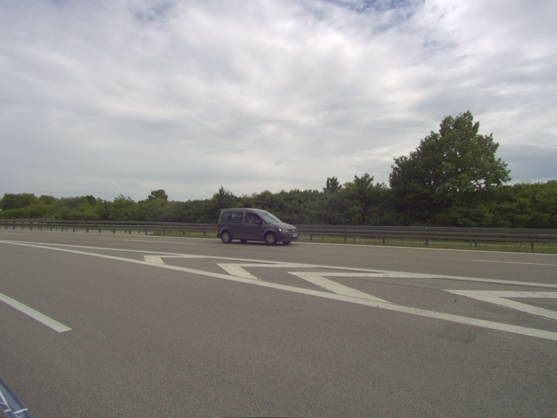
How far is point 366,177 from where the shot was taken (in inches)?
1640

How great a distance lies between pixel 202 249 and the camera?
14.5 meters

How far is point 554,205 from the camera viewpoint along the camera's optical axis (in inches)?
1152

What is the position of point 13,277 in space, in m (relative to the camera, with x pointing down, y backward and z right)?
(1.59, -8.15, -6.37)

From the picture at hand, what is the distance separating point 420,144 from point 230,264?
107 ft

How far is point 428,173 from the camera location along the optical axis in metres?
35.3

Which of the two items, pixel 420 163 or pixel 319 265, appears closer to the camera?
pixel 319 265

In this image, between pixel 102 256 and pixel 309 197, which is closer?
pixel 102 256

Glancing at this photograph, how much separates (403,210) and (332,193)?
9.35 metres

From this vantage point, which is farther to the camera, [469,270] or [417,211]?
[417,211]

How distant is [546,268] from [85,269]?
40.6 ft

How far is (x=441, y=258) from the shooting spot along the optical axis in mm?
11514

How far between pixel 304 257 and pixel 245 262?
2.25 metres

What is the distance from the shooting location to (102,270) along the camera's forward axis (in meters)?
9.17

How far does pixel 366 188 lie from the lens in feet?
134

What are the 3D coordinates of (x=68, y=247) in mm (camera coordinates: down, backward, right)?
(1731, -15759, -9731)

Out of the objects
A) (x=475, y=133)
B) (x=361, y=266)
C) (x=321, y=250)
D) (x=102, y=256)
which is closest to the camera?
(x=361, y=266)

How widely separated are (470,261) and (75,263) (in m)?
11.9

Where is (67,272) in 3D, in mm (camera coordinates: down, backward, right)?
(1581, -8703, -5401)

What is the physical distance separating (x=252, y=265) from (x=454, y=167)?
29.2 metres

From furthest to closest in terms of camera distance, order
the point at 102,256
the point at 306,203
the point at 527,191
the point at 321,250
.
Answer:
the point at 306,203 → the point at 527,191 → the point at 321,250 → the point at 102,256

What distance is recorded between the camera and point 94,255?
12488mm

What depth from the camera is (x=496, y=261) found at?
35.4 feet
